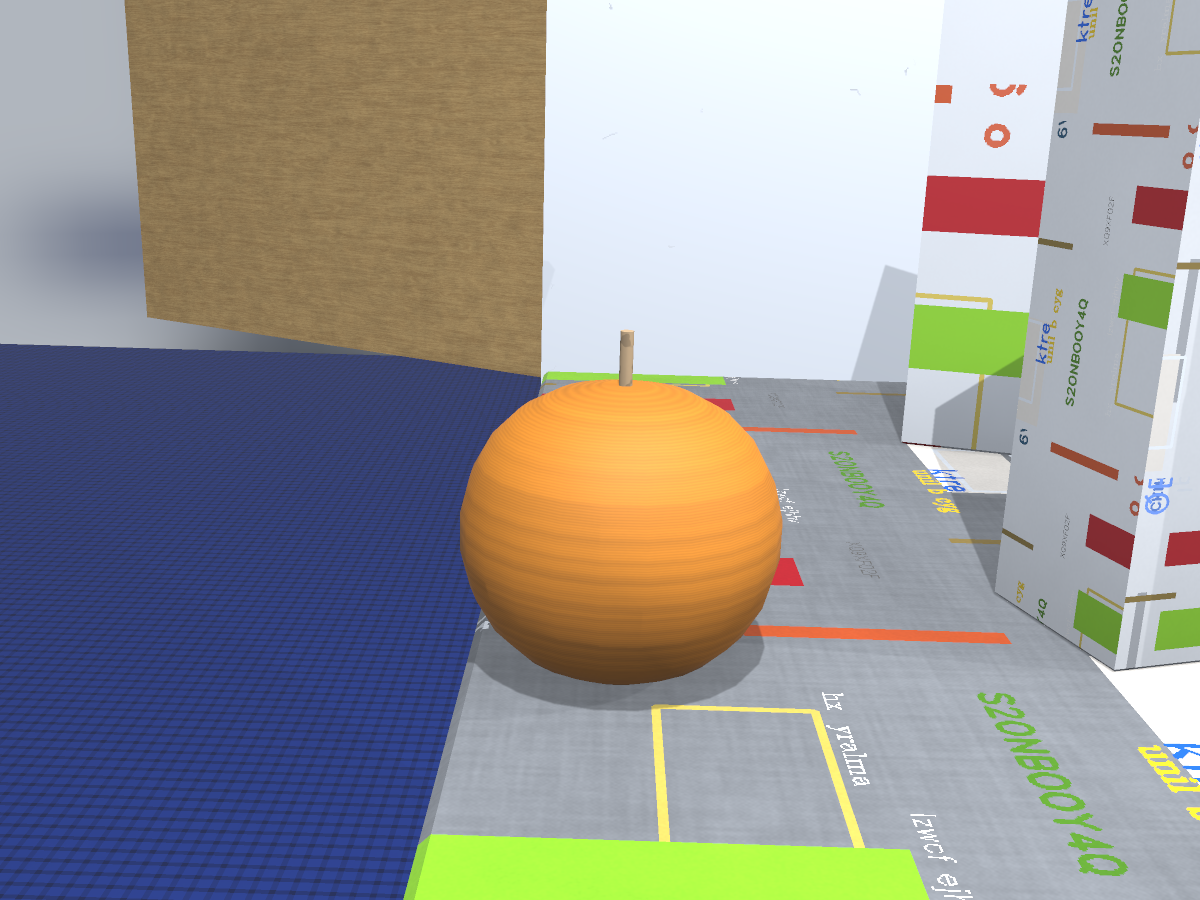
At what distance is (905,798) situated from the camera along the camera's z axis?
19.7 centimetres

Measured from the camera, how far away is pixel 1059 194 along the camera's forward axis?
9.95 inches

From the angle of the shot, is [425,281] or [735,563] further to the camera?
[425,281]

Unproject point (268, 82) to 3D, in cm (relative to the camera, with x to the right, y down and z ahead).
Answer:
(-128.5, -142.4, 475.4)

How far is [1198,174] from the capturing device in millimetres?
218

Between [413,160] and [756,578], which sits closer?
[756,578]

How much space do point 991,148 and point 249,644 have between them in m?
2.03

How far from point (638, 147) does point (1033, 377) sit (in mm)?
405

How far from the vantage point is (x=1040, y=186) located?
376 millimetres

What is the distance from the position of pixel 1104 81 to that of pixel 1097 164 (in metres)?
0.02

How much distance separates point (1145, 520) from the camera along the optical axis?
0.24 metres

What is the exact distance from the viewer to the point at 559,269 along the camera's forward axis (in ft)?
2.15

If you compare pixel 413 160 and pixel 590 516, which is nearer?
pixel 590 516

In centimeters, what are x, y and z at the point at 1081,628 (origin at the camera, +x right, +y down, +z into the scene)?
(9.9, 3.7, 25.3)

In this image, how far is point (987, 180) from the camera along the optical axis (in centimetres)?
38.0

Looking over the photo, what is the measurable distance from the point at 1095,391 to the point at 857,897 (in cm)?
12.2

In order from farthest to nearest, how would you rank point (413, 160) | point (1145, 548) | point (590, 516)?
1. point (413, 160)
2. point (1145, 548)
3. point (590, 516)

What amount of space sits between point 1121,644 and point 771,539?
0.08 metres

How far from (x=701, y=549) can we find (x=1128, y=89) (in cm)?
12.1

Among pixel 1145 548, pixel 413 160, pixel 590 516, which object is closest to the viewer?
pixel 590 516

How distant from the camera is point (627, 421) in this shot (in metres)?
0.21

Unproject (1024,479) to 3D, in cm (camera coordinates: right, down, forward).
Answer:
(9.3, 0.6, 26.9)

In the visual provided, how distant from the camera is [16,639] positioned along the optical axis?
2201 millimetres
